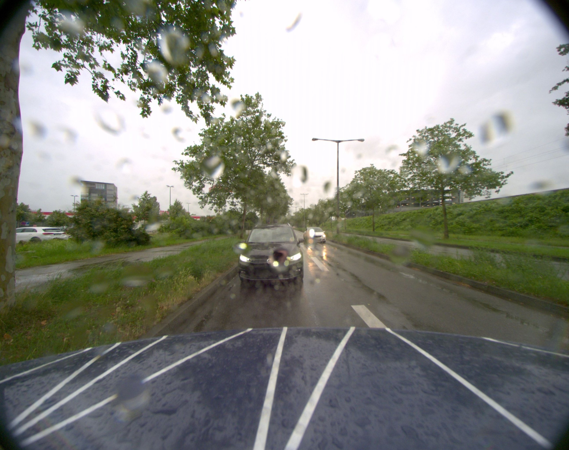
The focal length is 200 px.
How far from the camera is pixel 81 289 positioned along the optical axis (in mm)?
4313

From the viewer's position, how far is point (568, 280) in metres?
4.33

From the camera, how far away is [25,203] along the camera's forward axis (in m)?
32.9

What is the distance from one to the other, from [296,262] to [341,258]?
506cm

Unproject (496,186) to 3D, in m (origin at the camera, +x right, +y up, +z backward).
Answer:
(15.87, 3.06, -15.03)

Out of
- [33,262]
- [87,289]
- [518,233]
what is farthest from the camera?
[518,233]

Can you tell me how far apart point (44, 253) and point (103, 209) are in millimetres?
4490

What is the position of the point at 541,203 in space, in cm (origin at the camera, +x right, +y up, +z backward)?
(2991, 278, -2334)

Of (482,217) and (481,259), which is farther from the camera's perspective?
(482,217)

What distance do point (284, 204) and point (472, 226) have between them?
3410 centimetres

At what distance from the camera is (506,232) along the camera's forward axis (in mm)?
23096

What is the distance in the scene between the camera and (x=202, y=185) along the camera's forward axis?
16473 millimetres

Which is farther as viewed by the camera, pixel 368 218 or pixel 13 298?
pixel 368 218

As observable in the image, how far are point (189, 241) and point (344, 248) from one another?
1521 cm

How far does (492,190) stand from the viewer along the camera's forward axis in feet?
57.0

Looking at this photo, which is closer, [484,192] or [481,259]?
[481,259]

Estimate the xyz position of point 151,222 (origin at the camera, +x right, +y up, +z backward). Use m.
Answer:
(-18.38, 0.64, -27.36)

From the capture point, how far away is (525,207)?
82.7 ft

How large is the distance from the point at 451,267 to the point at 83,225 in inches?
715

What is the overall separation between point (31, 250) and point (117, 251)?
3.40 metres

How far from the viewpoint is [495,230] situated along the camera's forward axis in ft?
80.1

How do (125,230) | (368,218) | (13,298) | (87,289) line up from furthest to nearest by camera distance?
(368,218) > (125,230) > (87,289) > (13,298)

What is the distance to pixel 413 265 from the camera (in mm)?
6906
